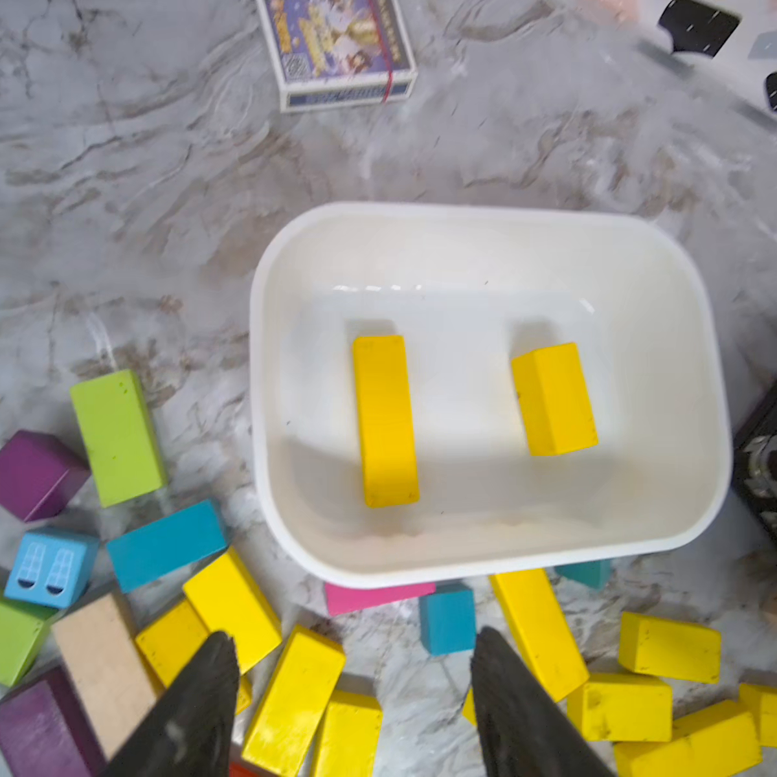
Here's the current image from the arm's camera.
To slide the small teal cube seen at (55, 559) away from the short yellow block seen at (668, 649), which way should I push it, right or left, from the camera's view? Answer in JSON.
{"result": "left"}
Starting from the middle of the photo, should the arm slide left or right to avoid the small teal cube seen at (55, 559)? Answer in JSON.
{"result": "right"}
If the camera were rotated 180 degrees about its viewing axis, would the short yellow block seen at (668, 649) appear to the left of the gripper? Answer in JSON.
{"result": "yes"}
